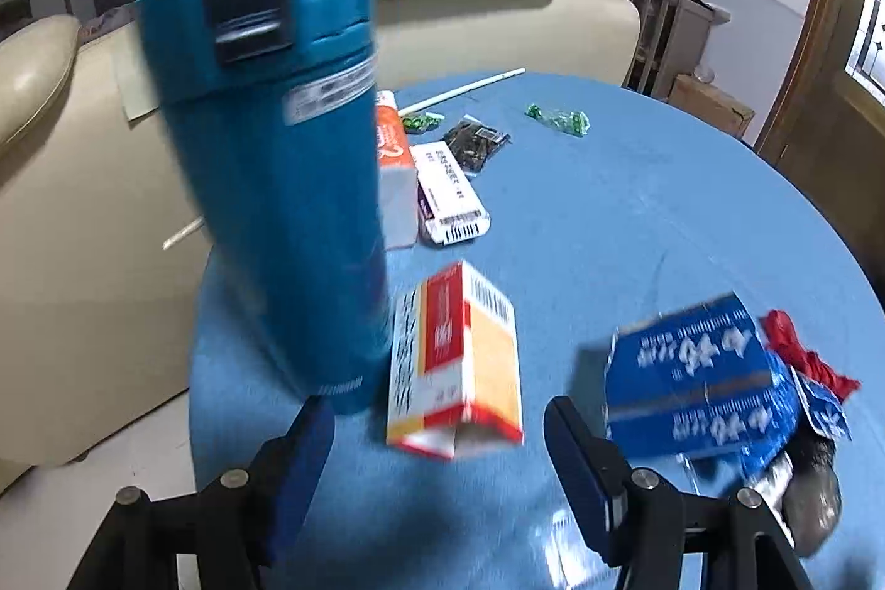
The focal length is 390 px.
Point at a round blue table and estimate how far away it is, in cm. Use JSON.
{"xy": [626, 225], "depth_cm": 31.3}
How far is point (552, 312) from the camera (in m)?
0.250
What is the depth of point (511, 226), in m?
0.299
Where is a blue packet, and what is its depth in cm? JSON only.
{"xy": [701, 382], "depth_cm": 14.8}
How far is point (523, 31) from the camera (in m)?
0.498
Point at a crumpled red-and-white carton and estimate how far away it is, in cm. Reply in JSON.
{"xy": [456, 369], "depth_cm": 15.0}
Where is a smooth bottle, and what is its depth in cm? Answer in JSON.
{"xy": [286, 174], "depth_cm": 8.8}
